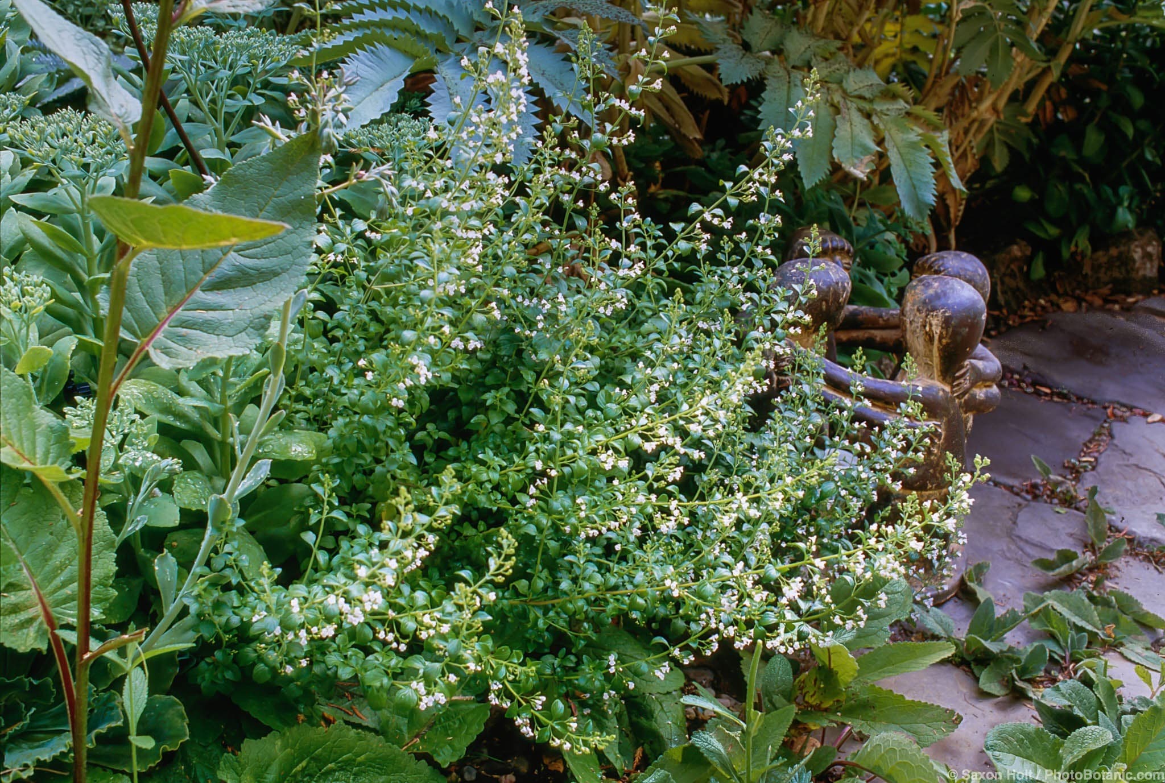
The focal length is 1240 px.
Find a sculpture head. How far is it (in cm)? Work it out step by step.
Location: (941, 324)
Endpoints: (941, 382), (942, 275)
Size in pixels = sqrt((942 - 941)^2 + (382 - 275)^2) = 107 px
Actual size ≈ 8.7 cm
Depth = focal length * actual size / size in pixels = 1240 * 8.7 / 107 = 100.8 cm
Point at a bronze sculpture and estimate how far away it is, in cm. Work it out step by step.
Location: (912, 334)
Endpoints: (818, 232), (951, 592)
Size in pixels = sqrt((951 - 818)^2 + (592 - 232)^2) = 384 px
Actual size ≈ 31.2 cm
Depth = focal length * actual size / size in pixels = 1240 * 31.2 / 384 = 100.8 cm
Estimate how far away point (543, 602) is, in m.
0.75
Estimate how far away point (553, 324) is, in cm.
79.2
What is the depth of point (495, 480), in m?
0.73
